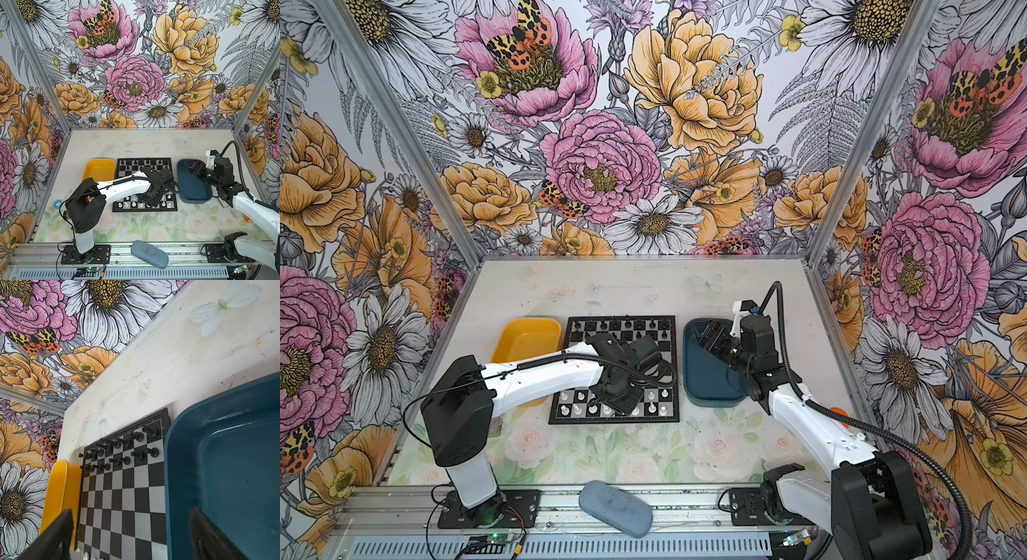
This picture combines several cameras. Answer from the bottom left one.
Give the straight-line distance between the black chessmen seen at 117,445 and the tool tip. -> around 26.5 cm
Give the straight-line distance between the board seen at 122,498 and the tool tip. -> around 23.1 cm
Give the straight-line distance between the blue tray seen at 274,474 and the tool tip. -> around 16.9 cm
